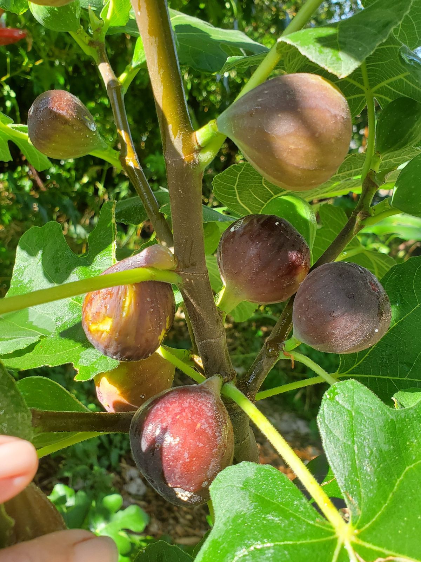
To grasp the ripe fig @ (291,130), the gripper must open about 4.6 centimeters.
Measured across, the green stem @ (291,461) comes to 0.5 centimeters.
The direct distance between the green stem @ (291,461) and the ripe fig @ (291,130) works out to 14.1 centimeters.
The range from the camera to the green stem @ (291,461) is 31.2 centimeters.
